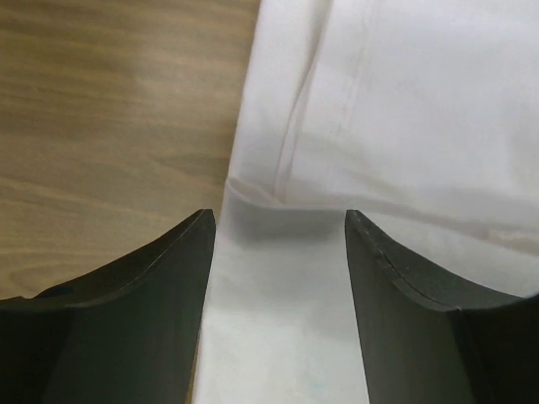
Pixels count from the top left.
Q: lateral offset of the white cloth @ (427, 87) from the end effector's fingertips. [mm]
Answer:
67 millimetres to the right
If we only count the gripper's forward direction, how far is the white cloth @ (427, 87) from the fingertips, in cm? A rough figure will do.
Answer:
approximately 6 centimetres
